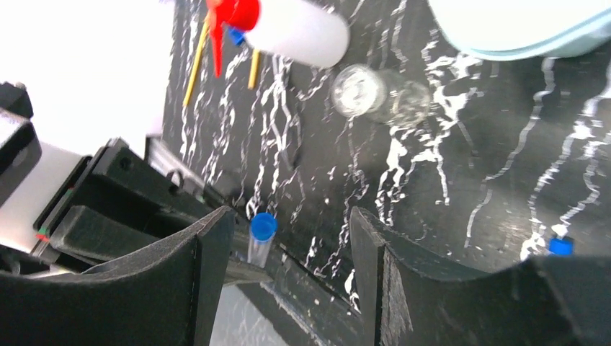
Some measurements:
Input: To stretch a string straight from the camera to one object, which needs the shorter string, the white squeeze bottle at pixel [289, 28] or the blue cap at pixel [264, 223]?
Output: the blue cap
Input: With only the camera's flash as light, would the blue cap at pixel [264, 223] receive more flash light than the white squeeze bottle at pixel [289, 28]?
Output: yes
